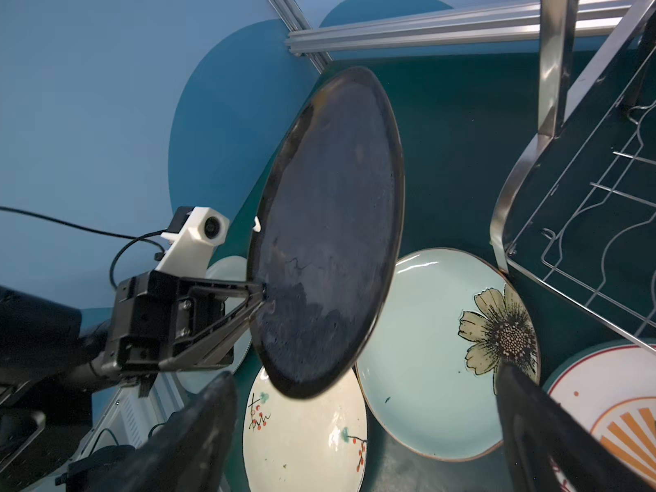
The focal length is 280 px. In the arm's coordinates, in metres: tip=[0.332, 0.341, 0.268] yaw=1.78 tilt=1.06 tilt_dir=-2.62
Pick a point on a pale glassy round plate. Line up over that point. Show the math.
Pale glassy round plate: pixel (453, 318)
Spot straight below the gripper: (472, 387)
Error right in the image ≈ -0.006 m
Error up in the image ≈ 0.066 m
Image right, in the arm's axes = (cos(yaw), sin(yaw)) = (cos(1.78), sin(1.78)) = (-0.208, 0.978)
Image up, in the arm's axes = (-sin(yaw), cos(yaw)) = (-0.978, -0.208)
Move = error right × image right + error up × image up = -0.006 × (-0.208, 0.978) + 0.066 × (-0.978, -0.208) = (-0.063, -0.020) m
New position = tip + move = (0.332, 0.341) + (-0.063, -0.020) = (0.269, 0.321) m
Distance to move = √((-0.063)² + (-0.020)²) = 0.066 m
Lined up already (within 0.02 m)? 0.066 ≥ 0.02, so no
